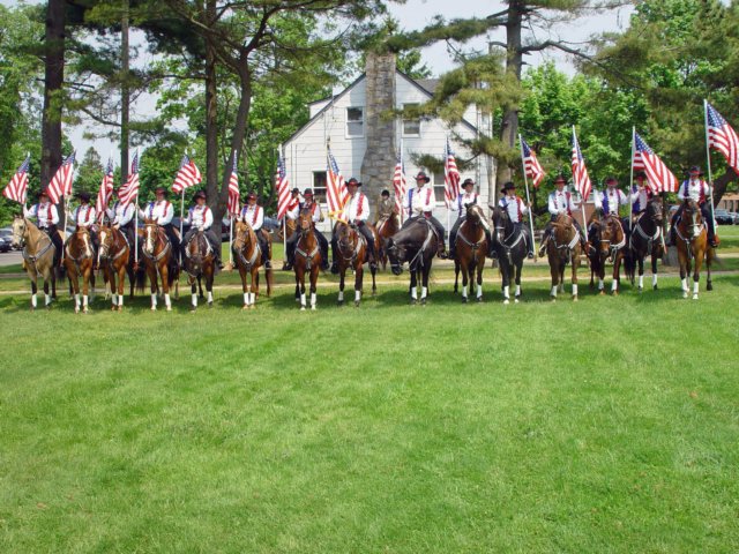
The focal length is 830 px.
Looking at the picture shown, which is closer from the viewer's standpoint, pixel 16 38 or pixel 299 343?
pixel 299 343

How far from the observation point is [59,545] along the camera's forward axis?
8180mm

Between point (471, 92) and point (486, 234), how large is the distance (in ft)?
24.0

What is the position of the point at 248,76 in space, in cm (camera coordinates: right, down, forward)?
(-396, -658, 2741)

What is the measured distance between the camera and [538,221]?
159 feet

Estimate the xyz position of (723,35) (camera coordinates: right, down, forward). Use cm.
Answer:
(1256, -858, 2959)

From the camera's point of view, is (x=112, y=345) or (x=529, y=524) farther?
(x=112, y=345)

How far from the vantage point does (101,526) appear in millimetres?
8484

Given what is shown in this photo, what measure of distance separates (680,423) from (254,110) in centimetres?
5505

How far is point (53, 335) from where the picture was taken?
1688cm

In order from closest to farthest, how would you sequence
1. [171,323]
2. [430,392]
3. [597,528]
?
1. [597,528]
2. [430,392]
3. [171,323]

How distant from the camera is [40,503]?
9.00 m

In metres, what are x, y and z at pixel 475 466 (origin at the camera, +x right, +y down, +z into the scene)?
(1.18, 2.11, 9.28)

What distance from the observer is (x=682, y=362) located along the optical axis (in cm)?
1268

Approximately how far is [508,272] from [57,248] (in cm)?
1199

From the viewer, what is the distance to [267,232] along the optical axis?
22.8 metres

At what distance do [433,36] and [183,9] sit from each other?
8.02 metres

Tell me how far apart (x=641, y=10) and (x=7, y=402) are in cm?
4698

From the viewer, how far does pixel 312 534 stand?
809cm

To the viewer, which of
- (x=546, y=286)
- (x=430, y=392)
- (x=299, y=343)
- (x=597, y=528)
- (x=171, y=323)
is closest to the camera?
(x=597, y=528)

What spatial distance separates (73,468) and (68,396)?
248cm

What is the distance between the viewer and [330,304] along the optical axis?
2119cm

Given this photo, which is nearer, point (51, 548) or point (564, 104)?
point (51, 548)
